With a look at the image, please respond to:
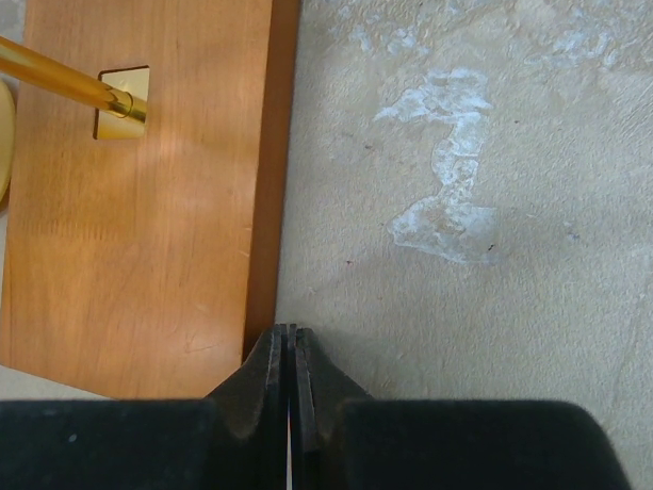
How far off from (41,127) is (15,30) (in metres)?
0.085

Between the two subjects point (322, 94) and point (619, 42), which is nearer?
point (619, 42)

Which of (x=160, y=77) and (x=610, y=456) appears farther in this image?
(x=160, y=77)

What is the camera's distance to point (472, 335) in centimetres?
13.4

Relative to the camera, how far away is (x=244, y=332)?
0.466ft

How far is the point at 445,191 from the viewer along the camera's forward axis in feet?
0.458

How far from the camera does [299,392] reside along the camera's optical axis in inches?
3.58

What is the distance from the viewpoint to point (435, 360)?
13.8 centimetres

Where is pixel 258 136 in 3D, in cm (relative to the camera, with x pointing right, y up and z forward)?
(-2.1, 3.3, 14.2)

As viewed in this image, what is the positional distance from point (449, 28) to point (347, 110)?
0.038 meters

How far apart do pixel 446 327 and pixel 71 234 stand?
5.39 inches

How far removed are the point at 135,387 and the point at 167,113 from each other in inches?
3.72

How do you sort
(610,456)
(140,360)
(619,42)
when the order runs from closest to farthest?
(610,456)
(619,42)
(140,360)

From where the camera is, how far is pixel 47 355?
0.558 feet

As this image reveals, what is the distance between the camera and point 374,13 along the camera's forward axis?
15.1cm

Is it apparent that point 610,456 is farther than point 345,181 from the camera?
No

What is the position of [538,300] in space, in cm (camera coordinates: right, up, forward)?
(5.7, -1.5, 12.9)

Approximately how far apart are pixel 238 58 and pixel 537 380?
129 millimetres

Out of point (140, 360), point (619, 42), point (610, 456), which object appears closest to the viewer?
point (610, 456)

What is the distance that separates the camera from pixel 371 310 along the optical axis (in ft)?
0.479

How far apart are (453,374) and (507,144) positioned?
0.067m

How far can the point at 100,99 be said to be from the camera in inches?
5.91

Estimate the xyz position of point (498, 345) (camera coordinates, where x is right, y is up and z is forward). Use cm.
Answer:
(4.8, -2.8, 13.2)
